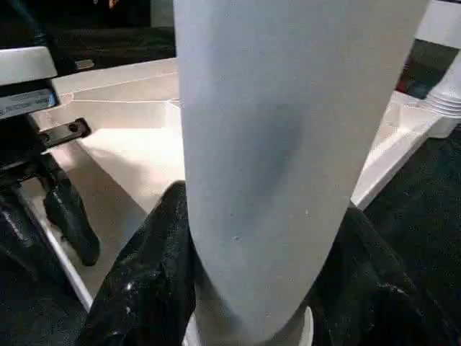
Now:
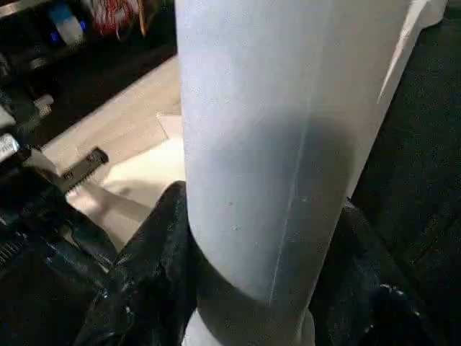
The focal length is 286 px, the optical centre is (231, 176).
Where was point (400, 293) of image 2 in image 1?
on the gripper
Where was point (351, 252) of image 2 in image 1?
on the gripper
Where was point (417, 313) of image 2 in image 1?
on the gripper
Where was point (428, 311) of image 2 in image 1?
on the gripper
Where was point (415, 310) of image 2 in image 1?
on the gripper
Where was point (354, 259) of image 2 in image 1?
on the gripper
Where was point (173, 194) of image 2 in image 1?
on the gripper
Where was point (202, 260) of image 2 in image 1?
on the gripper
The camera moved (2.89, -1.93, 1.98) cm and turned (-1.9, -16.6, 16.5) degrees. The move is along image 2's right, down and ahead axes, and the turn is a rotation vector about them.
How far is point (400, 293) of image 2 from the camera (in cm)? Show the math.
In image 1: it moves with the camera, so can't triangulate
Depth ~ 5.3 cm
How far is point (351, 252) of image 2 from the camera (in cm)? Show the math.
In image 1: it moves with the camera, so can't triangulate
Depth ~ 6.4 cm
